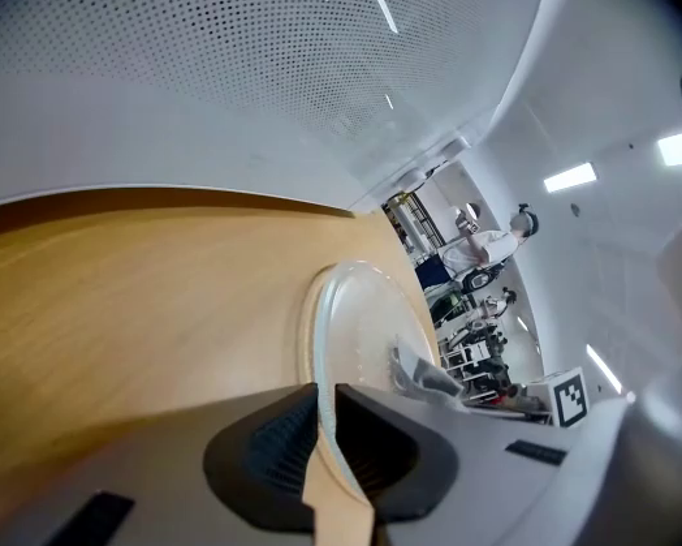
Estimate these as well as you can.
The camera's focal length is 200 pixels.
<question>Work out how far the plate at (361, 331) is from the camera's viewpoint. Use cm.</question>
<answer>Around 18.6 centimeters</answer>
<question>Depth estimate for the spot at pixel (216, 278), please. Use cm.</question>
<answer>Around 9.8 centimeters</answer>
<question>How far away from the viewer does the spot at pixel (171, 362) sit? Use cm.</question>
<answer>Around 6.0 centimeters</answer>
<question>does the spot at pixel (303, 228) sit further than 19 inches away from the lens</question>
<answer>No</answer>
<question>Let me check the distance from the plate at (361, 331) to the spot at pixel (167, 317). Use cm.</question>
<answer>Around 15.8 centimeters</answer>
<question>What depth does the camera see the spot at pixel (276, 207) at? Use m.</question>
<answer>Around 0.179 meters</answer>
